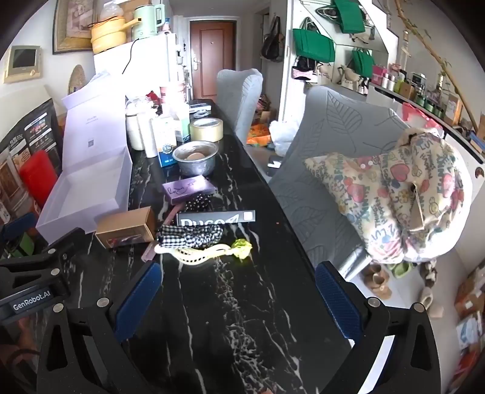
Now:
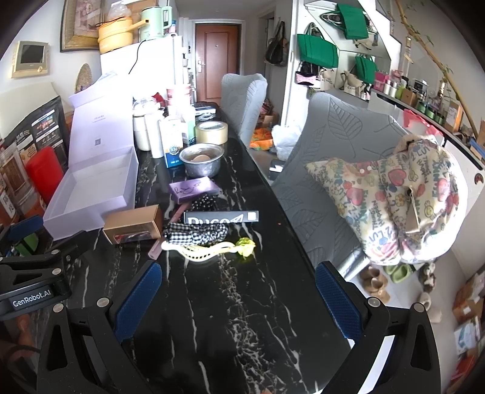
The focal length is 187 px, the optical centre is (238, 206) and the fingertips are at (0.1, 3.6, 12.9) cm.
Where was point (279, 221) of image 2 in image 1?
[276, 220]
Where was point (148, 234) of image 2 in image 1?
[141, 237]
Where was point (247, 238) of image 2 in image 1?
[243, 240]
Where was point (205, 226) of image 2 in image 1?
[199, 228]
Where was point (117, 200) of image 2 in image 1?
[110, 202]
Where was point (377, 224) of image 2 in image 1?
[380, 221]
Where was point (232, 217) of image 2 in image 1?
[227, 218]
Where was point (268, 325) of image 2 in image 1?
[267, 331]
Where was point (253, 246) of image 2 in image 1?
[249, 247]
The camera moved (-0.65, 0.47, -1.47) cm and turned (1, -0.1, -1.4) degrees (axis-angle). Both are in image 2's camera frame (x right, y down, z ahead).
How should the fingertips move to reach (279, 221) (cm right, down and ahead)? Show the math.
In image 1: (276, 220)
Lens distortion: small
Without the rotation = (276, 220) rotated by (-1, 0.1, 1.4) degrees = (276, 224)
Shift in x = 276 - 279 = -3 px, too small to triangulate
Depth ~ 33.2 cm
Right of the camera = (x - centre x) * depth / focal length = (279 - 238) * 33.2 / 187 = 7.3 cm
Down from the camera = (y - centre y) * depth / focal length = (221 - 206) * 33.2 / 187 = 2.7 cm
Offset = (right, down, depth) - fingertips = (7.3, 2.7, 33.2) - (0.1, 3.6, 12.9) = (7.2, -0.9, 20.3) cm
Would closing now pinch that exact spot? no
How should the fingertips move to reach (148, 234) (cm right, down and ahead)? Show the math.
In image 1: (141, 237)
Lens distortion: too large to triangulate
Depth ~ 26.7 cm
Right of the camera ~ -14.1 cm
Down from the camera ~ 4.3 cm
Offset = (right, down, depth) - fingertips = (-14.1, 4.3, 26.7) - (0.1, 3.6, 12.9) = (-14.2, 0.7, 13.8) cm
Would closing now pinch that exact spot? no
